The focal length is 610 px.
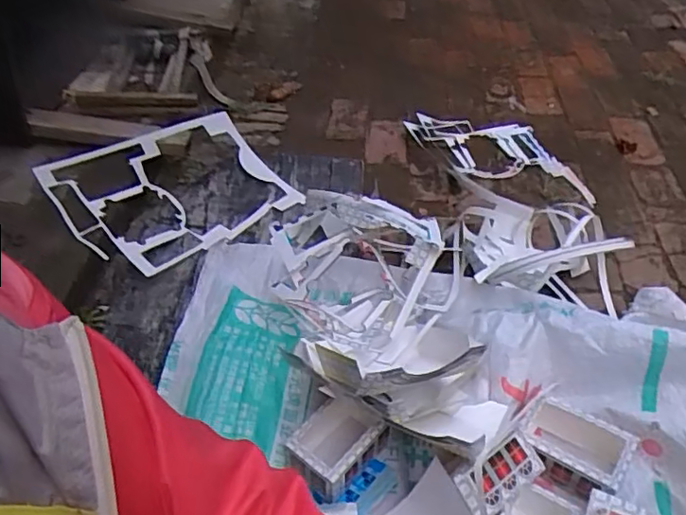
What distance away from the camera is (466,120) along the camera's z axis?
166.1 centimetres

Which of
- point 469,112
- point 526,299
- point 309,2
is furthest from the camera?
point 309,2

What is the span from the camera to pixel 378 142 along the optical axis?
1.666 m

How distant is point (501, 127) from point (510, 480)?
41.61 inches

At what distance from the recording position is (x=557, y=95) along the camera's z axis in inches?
70.86

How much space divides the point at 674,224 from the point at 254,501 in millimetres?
1332

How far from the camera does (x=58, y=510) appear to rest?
0.699 ft

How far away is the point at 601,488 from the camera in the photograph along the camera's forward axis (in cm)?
85.5

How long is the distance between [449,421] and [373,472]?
14.7 centimetres

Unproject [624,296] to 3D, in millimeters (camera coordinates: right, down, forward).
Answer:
(578, 81, 1246)

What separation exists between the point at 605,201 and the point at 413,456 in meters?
0.817

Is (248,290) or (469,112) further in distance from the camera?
(469,112)

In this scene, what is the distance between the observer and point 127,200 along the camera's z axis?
1310 mm

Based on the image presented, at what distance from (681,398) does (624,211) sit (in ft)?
1.880

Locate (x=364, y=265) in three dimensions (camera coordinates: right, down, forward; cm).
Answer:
(4.6, 1.7, 128.1)

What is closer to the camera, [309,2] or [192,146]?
[192,146]

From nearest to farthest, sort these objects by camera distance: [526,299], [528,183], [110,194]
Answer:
[526,299] < [110,194] < [528,183]

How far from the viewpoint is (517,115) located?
172.5 centimetres

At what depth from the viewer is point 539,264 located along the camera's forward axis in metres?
1.105

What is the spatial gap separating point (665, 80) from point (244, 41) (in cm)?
134.0

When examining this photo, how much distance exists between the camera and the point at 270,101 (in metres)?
1.768

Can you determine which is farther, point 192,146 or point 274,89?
point 274,89

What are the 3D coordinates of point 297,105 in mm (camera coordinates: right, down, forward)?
(-136, -455, 1814)
